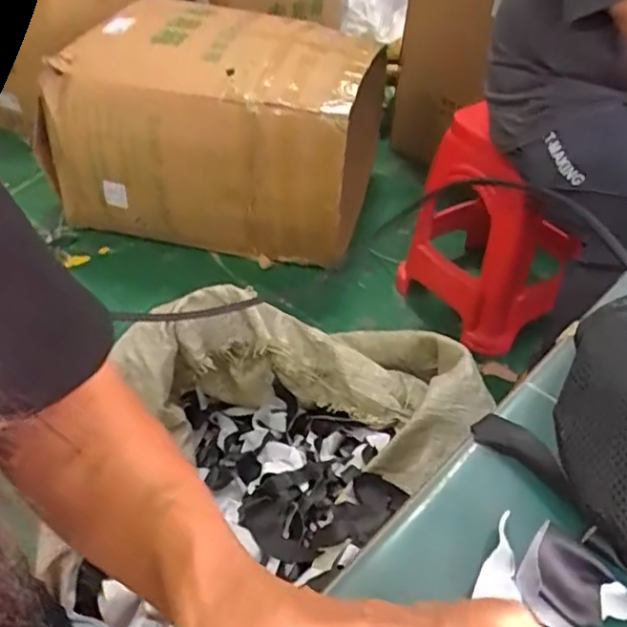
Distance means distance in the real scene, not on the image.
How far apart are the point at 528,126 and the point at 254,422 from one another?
0.722 meters

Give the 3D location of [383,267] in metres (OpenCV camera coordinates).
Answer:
(0.200, -0.132, 1.813)

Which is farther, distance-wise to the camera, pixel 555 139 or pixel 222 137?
pixel 222 137

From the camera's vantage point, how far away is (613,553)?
1.147 ft

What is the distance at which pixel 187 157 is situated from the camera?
5.504ft

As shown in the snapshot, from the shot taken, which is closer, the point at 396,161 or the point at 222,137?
the point at 222,137

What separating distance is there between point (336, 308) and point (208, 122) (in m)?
0.606

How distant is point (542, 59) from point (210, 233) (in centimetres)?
99.1

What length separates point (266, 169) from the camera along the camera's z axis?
5.451 feet

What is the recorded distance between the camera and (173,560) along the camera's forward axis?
0.257 metres

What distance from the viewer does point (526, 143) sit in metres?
1.191

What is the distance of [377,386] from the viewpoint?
881 millimetres

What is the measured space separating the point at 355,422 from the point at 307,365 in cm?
10.5

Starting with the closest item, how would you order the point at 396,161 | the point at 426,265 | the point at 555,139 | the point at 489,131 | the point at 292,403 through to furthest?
the point at 292,403 < the point at 555,139 < the point at 489,131 < the point at 426,265 < the point at 396,161

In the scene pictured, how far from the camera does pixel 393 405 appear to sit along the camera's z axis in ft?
2.829

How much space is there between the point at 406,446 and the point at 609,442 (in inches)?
15.40

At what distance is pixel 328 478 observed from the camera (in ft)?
2.691

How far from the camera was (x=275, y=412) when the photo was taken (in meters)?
0.977

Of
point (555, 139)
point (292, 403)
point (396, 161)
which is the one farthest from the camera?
point (396, 161)

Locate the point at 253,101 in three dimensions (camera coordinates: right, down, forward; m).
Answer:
(-0.148, -0.521, 1.557)

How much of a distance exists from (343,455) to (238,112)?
999 millimetres

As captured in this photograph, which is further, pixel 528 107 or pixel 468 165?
pixel 468 165

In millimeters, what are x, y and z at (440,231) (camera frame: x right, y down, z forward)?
(438, -283, 2171)
